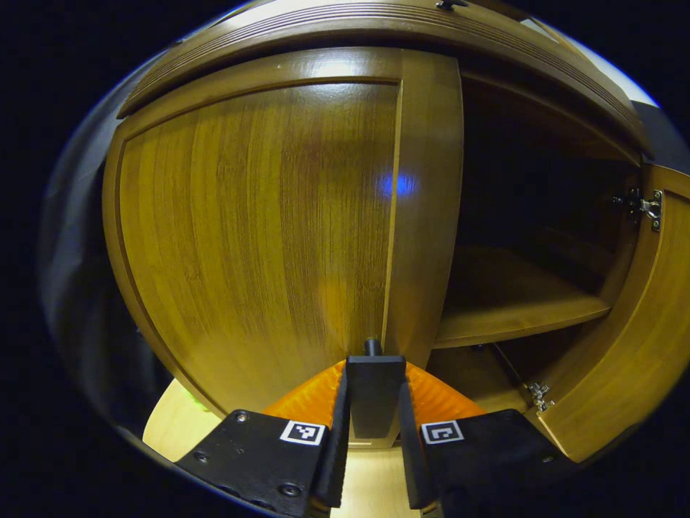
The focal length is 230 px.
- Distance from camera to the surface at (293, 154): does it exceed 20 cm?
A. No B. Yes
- A
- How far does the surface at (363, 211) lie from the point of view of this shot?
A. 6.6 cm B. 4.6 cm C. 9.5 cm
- C
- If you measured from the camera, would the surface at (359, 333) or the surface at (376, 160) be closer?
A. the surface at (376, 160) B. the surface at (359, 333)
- A
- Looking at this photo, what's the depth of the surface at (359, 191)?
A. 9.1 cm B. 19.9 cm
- A
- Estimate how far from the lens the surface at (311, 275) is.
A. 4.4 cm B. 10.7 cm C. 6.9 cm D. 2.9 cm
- B
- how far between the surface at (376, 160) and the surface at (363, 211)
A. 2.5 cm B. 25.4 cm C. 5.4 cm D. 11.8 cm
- A
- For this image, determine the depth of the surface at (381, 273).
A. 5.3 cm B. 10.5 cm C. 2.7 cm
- B
